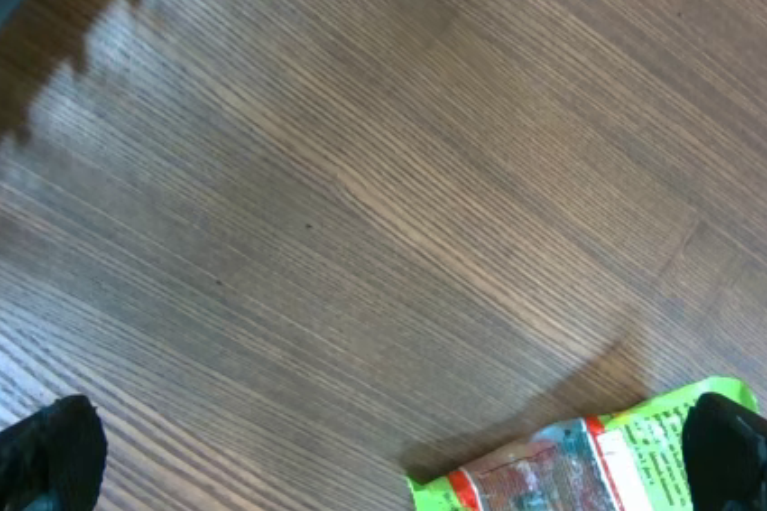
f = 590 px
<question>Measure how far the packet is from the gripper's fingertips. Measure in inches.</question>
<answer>8.4</answer>
